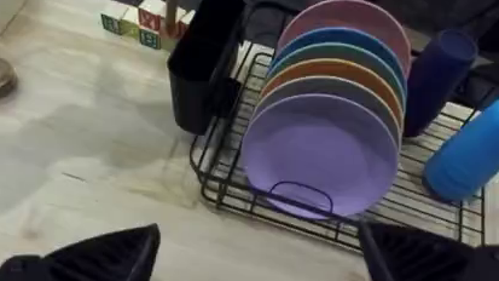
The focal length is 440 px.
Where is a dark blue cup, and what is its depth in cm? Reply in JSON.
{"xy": [441, 64], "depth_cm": 53.0}
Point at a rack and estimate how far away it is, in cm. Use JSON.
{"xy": [222, 199], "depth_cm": 55.1}
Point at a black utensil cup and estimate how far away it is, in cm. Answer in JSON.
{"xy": [199, 59], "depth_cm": 55.5}
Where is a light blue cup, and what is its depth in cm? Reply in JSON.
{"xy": [477, 144], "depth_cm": 51.6}
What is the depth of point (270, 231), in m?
0.544
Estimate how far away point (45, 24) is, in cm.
64.8
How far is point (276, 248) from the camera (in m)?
0.534
